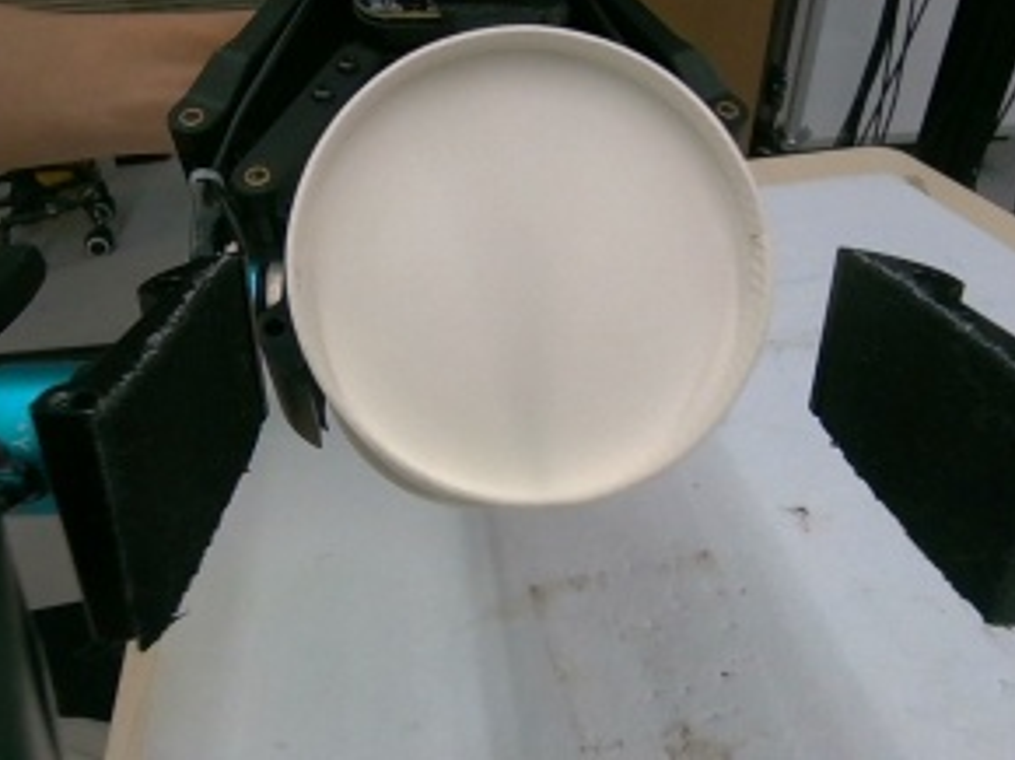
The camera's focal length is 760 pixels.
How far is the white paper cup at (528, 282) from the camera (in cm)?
9.3
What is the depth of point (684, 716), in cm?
24.9
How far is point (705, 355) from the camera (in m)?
0.097
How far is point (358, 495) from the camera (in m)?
0.338
